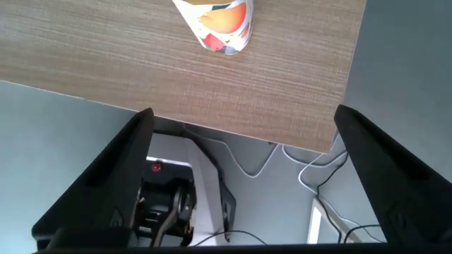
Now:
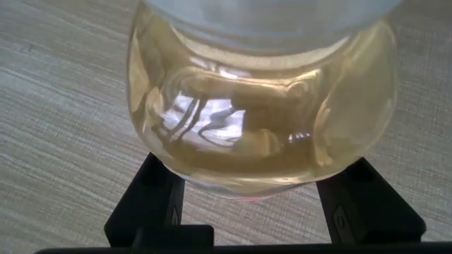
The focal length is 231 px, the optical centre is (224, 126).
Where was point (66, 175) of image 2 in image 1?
[108, 48]
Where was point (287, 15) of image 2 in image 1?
out of view
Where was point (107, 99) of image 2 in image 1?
out of view
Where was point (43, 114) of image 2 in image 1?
[80, 13]
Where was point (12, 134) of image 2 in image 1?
[66, 30]
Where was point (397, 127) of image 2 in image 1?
out of view
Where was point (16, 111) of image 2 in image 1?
[62, 15]
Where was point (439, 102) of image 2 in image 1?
out of view
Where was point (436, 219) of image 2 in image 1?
[334, 36]
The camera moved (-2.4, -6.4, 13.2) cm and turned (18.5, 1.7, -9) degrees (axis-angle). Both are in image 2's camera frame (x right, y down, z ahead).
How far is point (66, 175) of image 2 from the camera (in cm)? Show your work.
Same point in image 1: (108, 48)
Lens distortion: small
Without the rotation = (108, 48) rotated by (-18.5, -1.7, 9) degrees = (114, 108)
Shift in y = 108 − 175 = -67 px
Pixels from centre = 108 − 126 = -18 px
Depth = (focal length × move down − pixels from centre × move ahead) ÷ shift = (231 × (-6.4) − (-18) × 13.2) ÷ (-67) = (-1478.4 − (-237.6)) ÷ (-67) = -1240.8 ÷ (-67) = 18.5 cm
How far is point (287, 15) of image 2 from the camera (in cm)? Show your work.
Same point in image 1: out of view, so can't triangulate
Depth ≈ 22.6 cm
